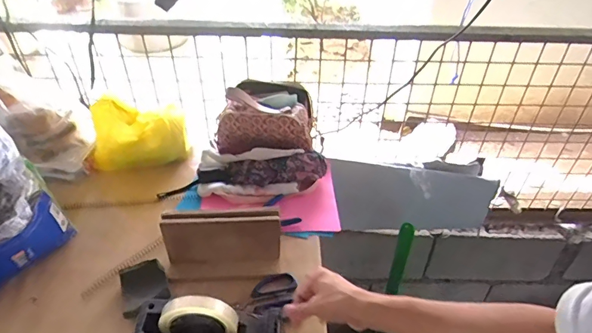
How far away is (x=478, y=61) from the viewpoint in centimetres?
103.4

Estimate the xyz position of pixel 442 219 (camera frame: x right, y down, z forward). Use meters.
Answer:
(0.456, 0.165, 1.295)

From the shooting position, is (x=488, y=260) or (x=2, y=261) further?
(x=488, y=260)

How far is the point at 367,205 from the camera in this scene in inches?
50.30

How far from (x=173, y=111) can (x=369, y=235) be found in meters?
0.731

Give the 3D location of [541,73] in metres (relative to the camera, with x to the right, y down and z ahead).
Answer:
(0.644, -0.245, 1.091)

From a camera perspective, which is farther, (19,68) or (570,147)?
(570,147)

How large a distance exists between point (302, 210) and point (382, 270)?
72.7 centimetres

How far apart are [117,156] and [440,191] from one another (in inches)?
33.44

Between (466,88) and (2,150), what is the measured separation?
1.021 meters

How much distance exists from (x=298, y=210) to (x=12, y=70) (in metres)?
0.722

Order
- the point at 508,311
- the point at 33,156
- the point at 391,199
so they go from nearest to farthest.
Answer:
1. the point at 508,311
2. the point at 33,156
3. the point at 391,199

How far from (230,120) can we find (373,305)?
22.28 inches

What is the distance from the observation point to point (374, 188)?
4.027ft

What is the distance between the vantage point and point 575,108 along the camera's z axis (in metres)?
1.195

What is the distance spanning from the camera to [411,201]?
1.214 metres

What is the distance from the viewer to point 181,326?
56.5cm

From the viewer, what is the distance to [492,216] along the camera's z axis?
4.669ft

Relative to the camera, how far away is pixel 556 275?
151.8 centimetres

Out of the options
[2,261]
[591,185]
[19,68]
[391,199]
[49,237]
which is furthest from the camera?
[591,185]

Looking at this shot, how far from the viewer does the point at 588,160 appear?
135.2 centimetres

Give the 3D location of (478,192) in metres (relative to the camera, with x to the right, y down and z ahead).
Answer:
(0.544, 0.077, 1.241)

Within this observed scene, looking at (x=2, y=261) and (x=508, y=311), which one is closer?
(x=508, y=311)
